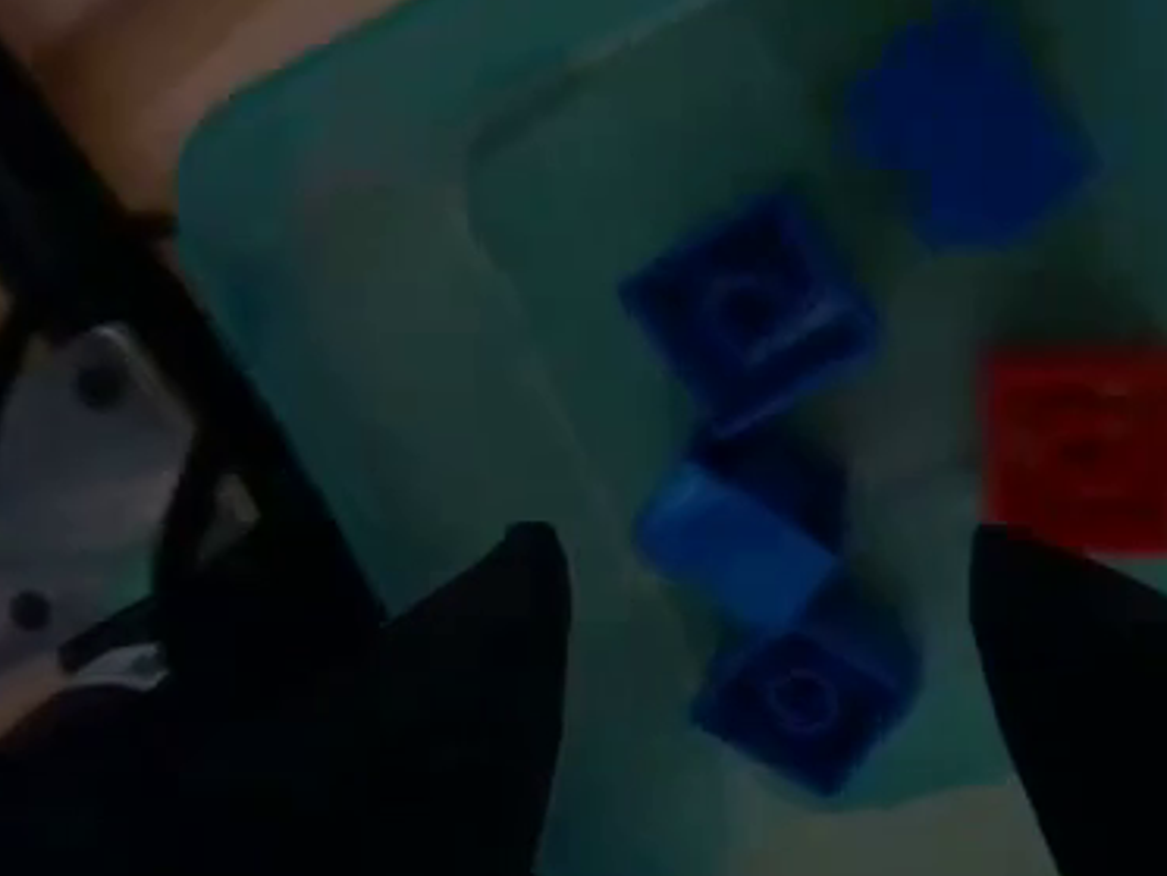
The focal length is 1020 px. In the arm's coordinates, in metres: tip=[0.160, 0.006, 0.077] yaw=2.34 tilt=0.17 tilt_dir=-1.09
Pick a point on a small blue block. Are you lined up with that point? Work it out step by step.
Small blue block: pixel (738, 529)
Going straight down, the gripper lands at: (810, 404)
Gap right in the image ≈ -0.012 m
Gap up in the image ≈ -0.024 m
Image right, in the arm's axes = (cos(yaw), sin(yaw)) = (cos(2.34), sin(2.34)) = (-0.696, 0.718)
Image up, in the arm's axes = (-sin(yaw), cos(yaw)) = (-0.718, -0.696)
Move = gap right × image right + gap up × image up = -0.012 × (-0.696, 0.718) + (-0.024) × (-0.718, -0.696) = (0.026, 0.008) m
New position = tip + move = (0.160, 0.006) + (0.026, 0.008) = (0.186, 0.014) m
Distance to move = √(0.026² + 0.008²) = 0.027 m
Lined up (within 0.02 m)? 0.027 ≥ 0.02, so no
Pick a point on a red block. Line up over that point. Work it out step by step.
Red block: pixel (1090, 412)
Going straight down, the gripper lands at: (810, 404)
Gap right in the image ≈ 0.045 m
Gap up in the image ≈ -0.002 m
Image right, in the arm's axes = (cos(yaw), sin(yaw)) = (cos(2.34), sin(2.34)) = (-0.696, 0.718)
Image up, in the arm's axes = (-sin(yaw), cos(yaw)) = (-0.718, -0.696)
Move = gap right × image right + gap up × image up = 0.045 × (-0.696, 0.718) + (-0.002) × (-0.718, -0.696) = (-0.030, 0.034) m
New position = tip + move = (0.160, 0.006) + (-0.030, 0.034) = (0.130, 0.040) m
Distance to move = √((-0.030)² + 0.034²) = 0.045 m
Lined up already (within 0.02 m)? 0.045 ≥ 0.02, so no
